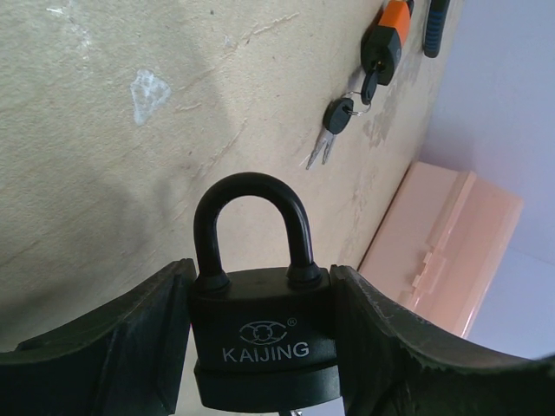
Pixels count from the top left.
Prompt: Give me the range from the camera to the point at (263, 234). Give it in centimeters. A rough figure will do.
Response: The distance between the camera and the point at (263, 234) comes out to 25 centimeters.

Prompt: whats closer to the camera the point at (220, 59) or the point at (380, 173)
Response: Depth-wise, of the point at (220, 59) and the point at (380, 173), the nearer is the point at (220, 59).

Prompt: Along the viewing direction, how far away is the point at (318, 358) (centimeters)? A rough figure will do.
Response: The photo places the point at (318, 358) at a depth of 14 centimeters.

